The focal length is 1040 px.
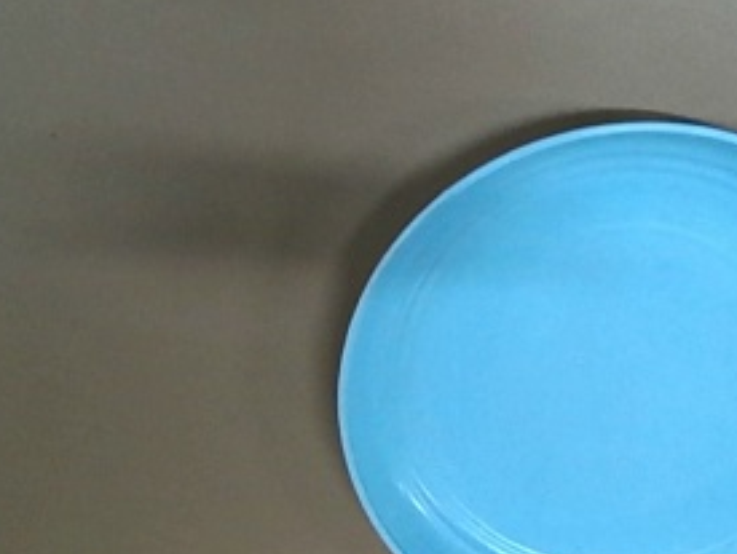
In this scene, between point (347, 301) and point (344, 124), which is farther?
point (347, 301)

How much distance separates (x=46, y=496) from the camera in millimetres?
404

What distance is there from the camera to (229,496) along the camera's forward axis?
0.395 meters

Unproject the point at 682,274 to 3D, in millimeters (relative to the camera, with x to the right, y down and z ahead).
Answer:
(106, -1, 340)

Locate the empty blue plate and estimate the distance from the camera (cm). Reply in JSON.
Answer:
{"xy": [636, 376], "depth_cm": 35.5}

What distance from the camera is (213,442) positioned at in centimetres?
38.8

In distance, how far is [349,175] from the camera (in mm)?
345

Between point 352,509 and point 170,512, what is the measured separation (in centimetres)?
6.8

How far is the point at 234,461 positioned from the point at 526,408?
0.109 metres

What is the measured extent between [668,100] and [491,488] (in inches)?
5.97

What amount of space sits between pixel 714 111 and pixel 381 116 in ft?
0.354

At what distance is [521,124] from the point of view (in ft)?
1.091

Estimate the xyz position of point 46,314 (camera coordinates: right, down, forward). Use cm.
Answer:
(-11.0, 1.2, 37.6)

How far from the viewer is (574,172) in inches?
12.94

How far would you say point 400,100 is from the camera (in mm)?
334

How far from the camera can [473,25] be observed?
32.3cm

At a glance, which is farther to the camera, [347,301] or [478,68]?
[347,301]

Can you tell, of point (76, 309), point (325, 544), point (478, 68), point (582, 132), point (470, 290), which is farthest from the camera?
point (325, 544)
